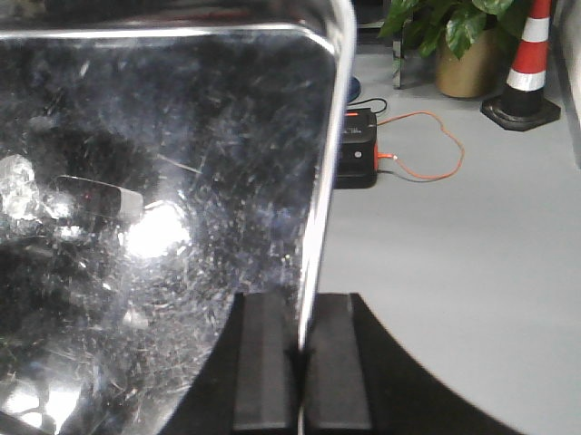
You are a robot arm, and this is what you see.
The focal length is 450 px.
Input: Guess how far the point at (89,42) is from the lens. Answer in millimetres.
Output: 240 millimetres
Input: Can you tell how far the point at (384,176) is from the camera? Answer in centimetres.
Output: 178.3 centimetres
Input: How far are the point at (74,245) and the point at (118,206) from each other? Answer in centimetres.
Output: 2.5 centimetres
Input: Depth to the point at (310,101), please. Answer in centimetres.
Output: 18.3 centimetres
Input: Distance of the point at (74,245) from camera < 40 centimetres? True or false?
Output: True
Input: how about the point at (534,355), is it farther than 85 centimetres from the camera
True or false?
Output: True
